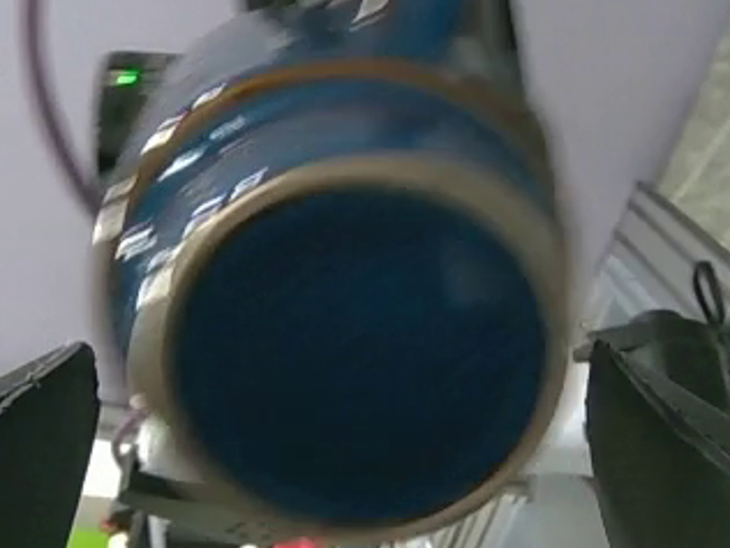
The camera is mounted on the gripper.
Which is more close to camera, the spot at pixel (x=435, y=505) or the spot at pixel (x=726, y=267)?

spot at pixel (x=435, y=505)

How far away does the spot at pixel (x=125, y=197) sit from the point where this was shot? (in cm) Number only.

11

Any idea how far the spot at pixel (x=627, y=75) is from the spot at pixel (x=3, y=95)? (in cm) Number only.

49

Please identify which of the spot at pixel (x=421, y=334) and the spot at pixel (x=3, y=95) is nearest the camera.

spot at pixel (x=421, y=334)

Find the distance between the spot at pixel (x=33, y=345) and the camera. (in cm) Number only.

76

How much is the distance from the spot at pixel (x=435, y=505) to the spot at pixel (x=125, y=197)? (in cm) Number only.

5

